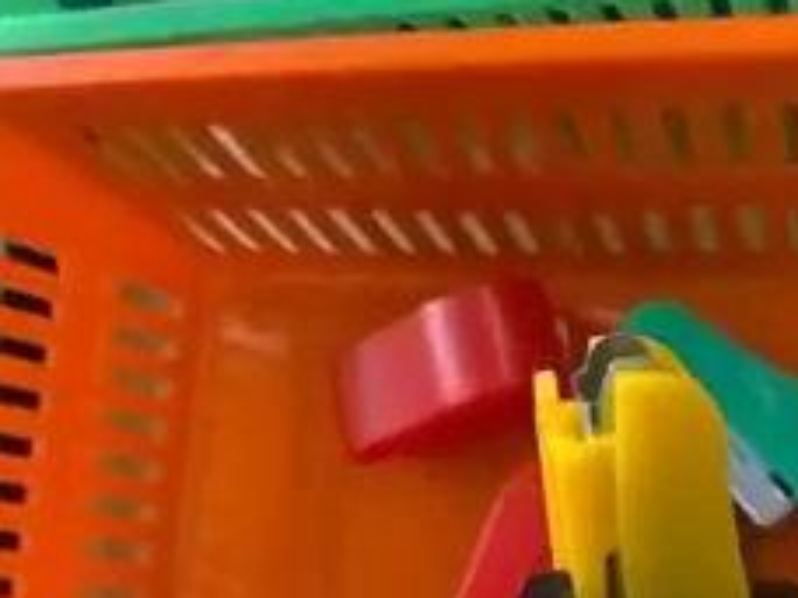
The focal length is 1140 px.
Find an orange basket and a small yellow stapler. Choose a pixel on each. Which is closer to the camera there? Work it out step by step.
Orange basket: at (145, 589), depth: about 18.6 cm
Small yellow stapler: at (624, 435), depth: about 9.3 cm
Comparison: 9.3 < 18.6
Answer: small yellow stapler
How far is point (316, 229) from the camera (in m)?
0.180
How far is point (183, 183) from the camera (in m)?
0.171
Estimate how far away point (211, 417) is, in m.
0.194
